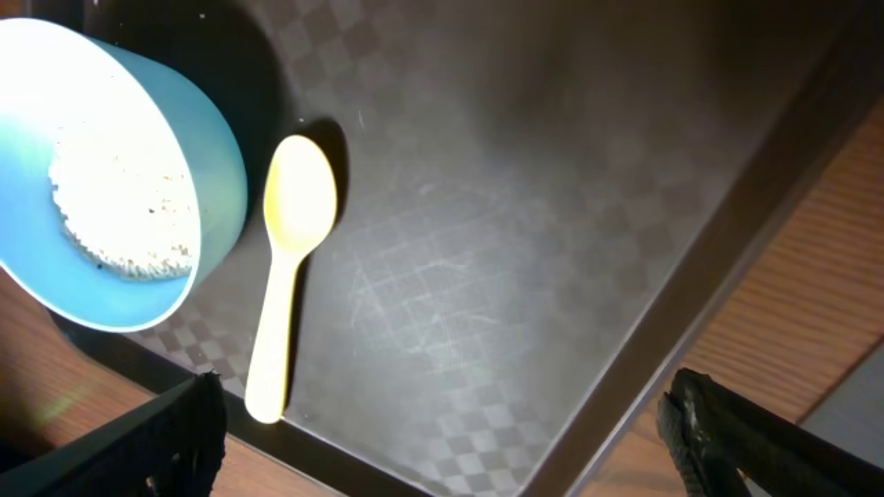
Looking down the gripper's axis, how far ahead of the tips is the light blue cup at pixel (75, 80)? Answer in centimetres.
Estimated 11.3 centimetres.

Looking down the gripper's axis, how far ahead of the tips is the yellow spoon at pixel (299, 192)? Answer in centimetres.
Estimated 11.3 centimetres.

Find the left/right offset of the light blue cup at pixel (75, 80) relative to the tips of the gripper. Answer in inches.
Something like 5.6 inches left.

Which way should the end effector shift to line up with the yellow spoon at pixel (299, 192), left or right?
My answer: left.

